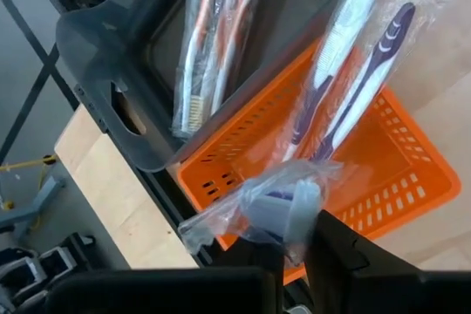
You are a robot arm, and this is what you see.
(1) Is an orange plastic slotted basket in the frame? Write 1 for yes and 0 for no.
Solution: 1
